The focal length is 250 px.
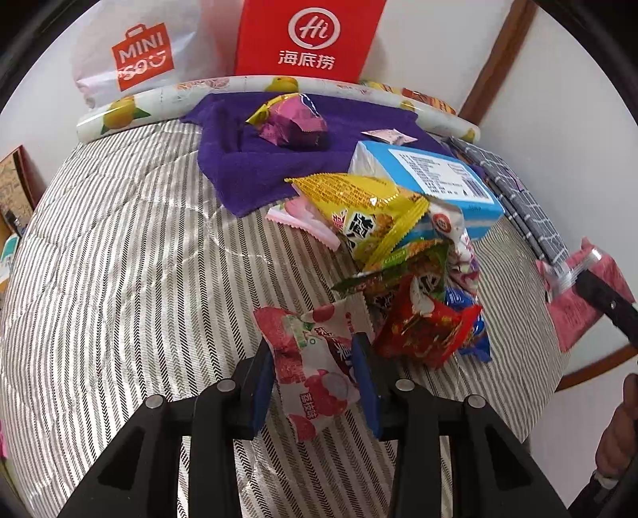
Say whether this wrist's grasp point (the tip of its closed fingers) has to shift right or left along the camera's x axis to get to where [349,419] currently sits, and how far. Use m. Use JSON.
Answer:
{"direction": "right", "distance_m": 0.020}

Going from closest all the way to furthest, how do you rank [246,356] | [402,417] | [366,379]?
[402,417] → [366,379] → [246,356]

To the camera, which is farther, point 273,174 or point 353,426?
point 273,174

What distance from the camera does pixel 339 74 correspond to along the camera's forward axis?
327 millimetres

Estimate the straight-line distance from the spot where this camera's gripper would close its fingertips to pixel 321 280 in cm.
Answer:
5.0

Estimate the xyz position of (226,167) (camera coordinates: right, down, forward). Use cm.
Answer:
(-6.6, -8.1, 16.1)

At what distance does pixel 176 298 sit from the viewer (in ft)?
0.455

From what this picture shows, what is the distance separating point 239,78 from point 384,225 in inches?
12.36

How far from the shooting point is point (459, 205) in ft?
0.551

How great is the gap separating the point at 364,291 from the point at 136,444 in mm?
135

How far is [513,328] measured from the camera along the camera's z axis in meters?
0.189

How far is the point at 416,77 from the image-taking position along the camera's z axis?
0.447m

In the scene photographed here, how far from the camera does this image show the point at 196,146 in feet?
0.764

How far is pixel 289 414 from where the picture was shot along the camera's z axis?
108 millimetres

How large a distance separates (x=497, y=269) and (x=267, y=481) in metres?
0.295

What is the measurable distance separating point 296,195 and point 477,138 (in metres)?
0.614

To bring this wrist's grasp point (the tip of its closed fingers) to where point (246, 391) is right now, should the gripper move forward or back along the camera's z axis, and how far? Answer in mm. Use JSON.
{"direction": "back", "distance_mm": 54}

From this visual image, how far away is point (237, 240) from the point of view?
172mm

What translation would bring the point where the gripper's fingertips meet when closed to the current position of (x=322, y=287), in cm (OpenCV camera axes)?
(0.5, -2.8, 3.5)

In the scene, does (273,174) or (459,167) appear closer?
(273,174)

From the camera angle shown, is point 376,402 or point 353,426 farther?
point 353,426

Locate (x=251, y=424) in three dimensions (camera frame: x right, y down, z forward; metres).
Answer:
(-0.019, 0.045, 0.063)

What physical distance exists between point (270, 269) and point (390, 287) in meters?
0.079

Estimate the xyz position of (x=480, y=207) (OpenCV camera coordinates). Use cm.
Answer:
(15.2, -6.4, 18.1)

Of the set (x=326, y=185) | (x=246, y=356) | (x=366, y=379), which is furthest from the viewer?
(x=326, y=185)

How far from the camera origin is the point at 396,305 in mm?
118

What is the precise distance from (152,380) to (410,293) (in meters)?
0.148
